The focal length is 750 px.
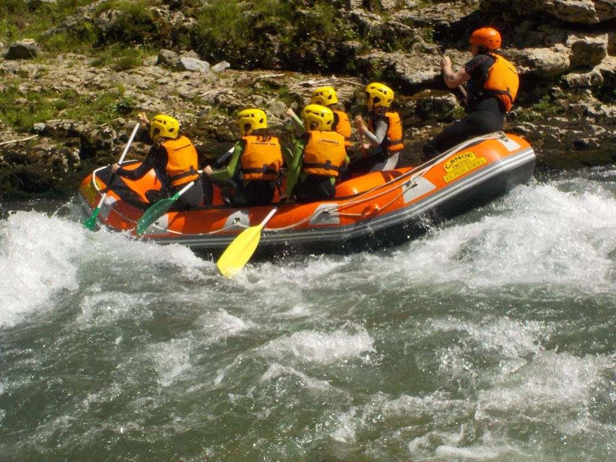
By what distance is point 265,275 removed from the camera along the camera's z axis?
679 cm

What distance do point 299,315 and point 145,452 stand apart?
6.06ft

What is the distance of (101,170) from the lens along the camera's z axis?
8219 mm

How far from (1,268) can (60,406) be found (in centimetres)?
253

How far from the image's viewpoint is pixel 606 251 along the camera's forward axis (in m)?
6.22

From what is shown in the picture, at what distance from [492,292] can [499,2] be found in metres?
6.82

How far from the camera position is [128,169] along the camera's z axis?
8211mm

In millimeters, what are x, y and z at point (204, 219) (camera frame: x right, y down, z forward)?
(-999, -113, 7223)

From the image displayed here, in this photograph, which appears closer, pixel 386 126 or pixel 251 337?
pixel 251 337

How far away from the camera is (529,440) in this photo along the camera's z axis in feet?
13.4

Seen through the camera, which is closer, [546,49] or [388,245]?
[388,245]

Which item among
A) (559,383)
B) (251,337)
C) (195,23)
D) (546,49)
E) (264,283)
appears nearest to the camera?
(559,383)

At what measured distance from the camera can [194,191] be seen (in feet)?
24.6

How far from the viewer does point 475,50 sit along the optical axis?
738cm

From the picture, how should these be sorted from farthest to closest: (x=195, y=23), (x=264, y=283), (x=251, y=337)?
1. (x=195, y=23)
2. (x=264, y=283)
3. (x=251, y=337)

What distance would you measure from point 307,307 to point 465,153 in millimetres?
2230

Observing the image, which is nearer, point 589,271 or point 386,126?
point 589,271

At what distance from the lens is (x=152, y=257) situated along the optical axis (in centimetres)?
709

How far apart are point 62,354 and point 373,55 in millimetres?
7577

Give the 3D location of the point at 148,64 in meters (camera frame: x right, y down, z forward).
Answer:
(-2.63, -2.74, 12.34)

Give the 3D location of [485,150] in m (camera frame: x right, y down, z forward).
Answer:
(1.65, -0.75, 6.98)

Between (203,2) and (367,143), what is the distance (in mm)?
6703

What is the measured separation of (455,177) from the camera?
6.87 m
